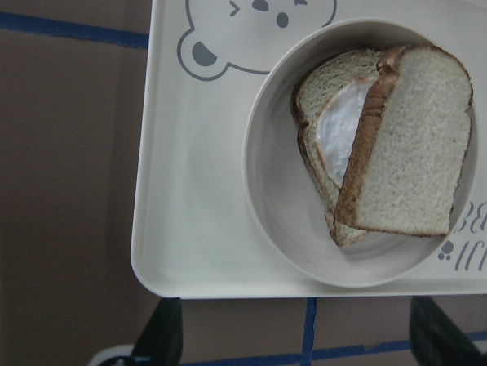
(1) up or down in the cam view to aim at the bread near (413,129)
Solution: Up
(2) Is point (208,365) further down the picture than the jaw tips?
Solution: Yes
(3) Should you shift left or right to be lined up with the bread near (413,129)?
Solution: Right
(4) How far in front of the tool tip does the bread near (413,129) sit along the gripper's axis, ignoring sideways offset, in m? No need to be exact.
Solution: 0.09 metres
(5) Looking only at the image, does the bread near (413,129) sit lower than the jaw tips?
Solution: No
